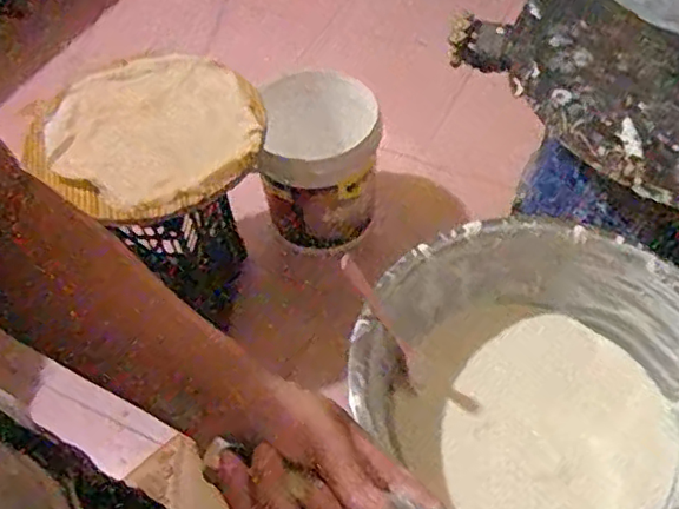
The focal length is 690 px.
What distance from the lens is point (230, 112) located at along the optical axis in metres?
1.354

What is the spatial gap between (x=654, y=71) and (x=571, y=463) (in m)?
0.510

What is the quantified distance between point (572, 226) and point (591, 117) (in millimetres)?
139

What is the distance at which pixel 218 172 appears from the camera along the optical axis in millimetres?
1282

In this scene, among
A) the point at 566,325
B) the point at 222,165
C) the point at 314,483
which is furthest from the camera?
the point at 222,165

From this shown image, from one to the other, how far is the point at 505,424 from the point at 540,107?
427 mm

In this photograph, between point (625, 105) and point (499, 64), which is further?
point (499, 64)

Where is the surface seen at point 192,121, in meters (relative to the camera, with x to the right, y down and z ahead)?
(-0.289, -0.261, 1.363)

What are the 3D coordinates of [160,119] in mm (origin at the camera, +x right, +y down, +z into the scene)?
(-352, -266, 1365)

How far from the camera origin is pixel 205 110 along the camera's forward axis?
1.371 meters

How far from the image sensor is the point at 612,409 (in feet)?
2.742

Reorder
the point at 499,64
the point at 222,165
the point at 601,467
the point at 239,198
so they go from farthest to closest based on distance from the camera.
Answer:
the point at 239,198 > the point at 222,165 > the point at 499,64 > the point at 601,467

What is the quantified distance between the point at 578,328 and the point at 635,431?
14.7cm

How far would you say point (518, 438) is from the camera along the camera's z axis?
82.3 centimetres

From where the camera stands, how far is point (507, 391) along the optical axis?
86.5cm

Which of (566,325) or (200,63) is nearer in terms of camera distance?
(566,325)

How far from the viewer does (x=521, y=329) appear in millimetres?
913

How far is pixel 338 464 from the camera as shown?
34.4 centimetres

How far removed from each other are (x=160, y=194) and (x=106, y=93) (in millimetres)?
290

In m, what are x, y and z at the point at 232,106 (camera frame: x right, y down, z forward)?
(-0.210, -0.292, 1.364)

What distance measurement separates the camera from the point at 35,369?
13.34 inches

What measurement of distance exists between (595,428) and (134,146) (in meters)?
0.948

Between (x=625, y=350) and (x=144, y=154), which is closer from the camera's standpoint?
(x=625, y=350)
